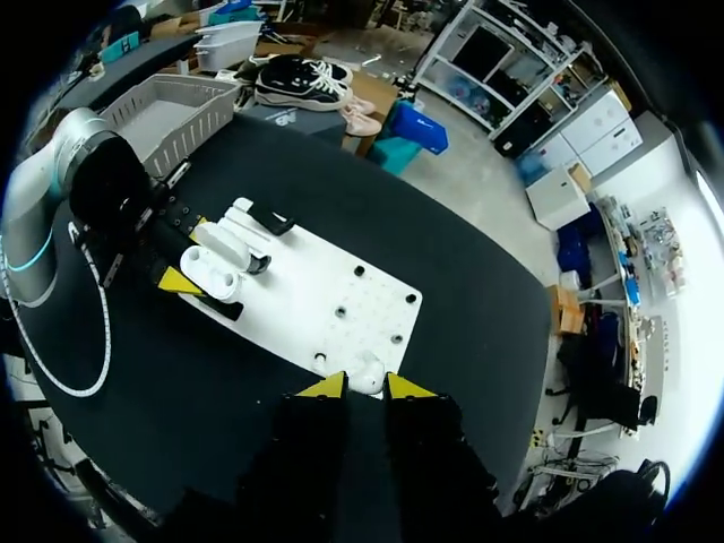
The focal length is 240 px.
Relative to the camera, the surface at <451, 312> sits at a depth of 0.357 m.
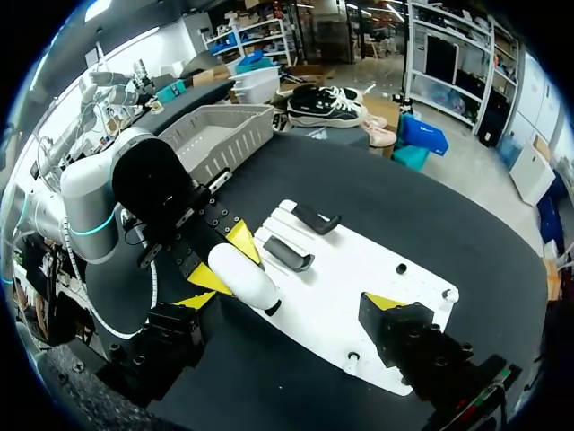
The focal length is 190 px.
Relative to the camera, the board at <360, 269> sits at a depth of 0.221 m.
